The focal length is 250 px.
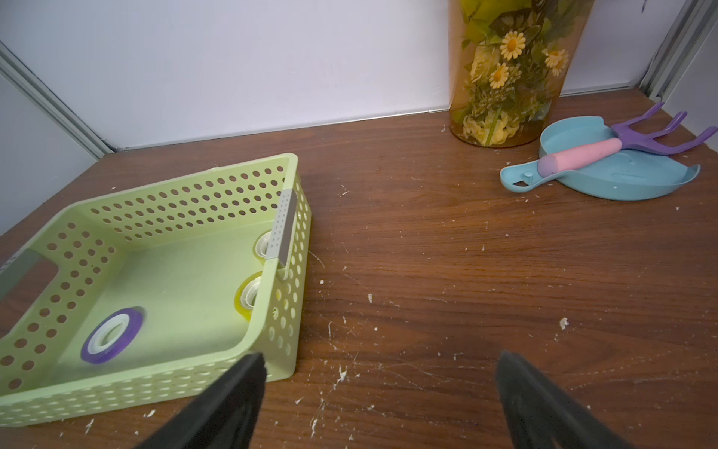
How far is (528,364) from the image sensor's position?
0.275 feet

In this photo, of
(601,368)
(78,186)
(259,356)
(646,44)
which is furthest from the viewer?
(78,186)

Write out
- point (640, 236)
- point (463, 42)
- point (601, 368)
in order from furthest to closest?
point (463, 42)
point (640, 236)
point (601, 368)

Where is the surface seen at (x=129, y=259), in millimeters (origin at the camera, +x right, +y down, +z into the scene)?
(-341, 44, 353)

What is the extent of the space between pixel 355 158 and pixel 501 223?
9.54 inches

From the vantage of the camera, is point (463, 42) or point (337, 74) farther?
point (337, 74)

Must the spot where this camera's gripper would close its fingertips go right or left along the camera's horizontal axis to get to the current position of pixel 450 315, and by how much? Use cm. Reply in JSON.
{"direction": "right", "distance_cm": 6.7}

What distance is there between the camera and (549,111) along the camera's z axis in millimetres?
348

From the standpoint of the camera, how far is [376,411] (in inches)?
7.60

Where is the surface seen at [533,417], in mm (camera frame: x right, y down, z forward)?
(48, 53, 74)

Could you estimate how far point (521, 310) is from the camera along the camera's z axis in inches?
8.69

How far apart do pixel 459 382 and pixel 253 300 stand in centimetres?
21.2

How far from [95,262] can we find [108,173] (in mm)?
386

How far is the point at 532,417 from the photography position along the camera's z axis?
7.5 centimetres

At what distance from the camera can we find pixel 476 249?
26.8 centimetres

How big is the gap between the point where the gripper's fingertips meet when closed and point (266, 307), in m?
0.11

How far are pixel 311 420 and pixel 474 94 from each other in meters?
0.39

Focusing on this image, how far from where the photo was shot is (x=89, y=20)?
1.461 ft

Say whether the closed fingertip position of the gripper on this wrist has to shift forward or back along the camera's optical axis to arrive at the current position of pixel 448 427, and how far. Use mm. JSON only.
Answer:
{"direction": "forward", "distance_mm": 85}

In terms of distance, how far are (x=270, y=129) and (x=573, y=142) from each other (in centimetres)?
54.3

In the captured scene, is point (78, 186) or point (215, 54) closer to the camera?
point (215, 54)

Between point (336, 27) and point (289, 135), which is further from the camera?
point (289, 135)

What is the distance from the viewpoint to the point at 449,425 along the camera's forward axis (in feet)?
0.59

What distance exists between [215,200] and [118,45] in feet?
1.34

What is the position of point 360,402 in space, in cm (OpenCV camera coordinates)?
(-0.9, 13.0, 19.9)

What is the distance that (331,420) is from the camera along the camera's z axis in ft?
0.64

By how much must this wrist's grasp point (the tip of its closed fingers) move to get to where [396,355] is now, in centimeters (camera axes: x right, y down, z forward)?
(1.7, 5.2, 12.1)
